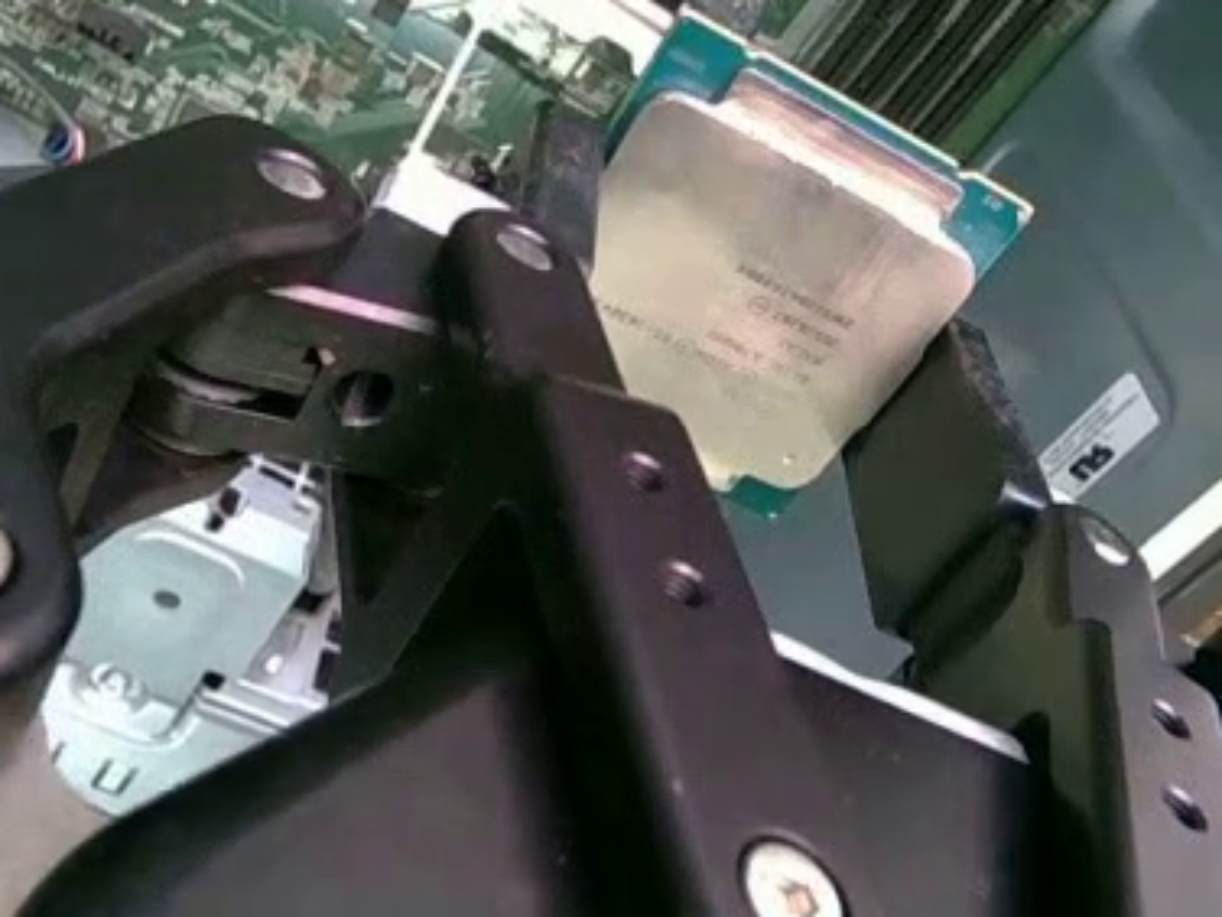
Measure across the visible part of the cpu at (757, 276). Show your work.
True size ≈ 4.2 cm
Endpoints: (600, 184), (911, 367)
Size in pixels = √((911 − 600)² + (367 − 184)²) = 361 px
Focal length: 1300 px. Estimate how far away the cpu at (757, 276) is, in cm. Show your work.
Distance = focal length × true size / size in pixels = 1300 × 4.2 / 361 = 15.1 cm
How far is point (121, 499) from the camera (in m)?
0.10
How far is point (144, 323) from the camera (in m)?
0.09
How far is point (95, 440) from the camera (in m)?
0.09
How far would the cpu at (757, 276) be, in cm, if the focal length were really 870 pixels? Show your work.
Distance = focal length × true size / size in pixels = 870 × 4.2 / 361 = 10.1 cm
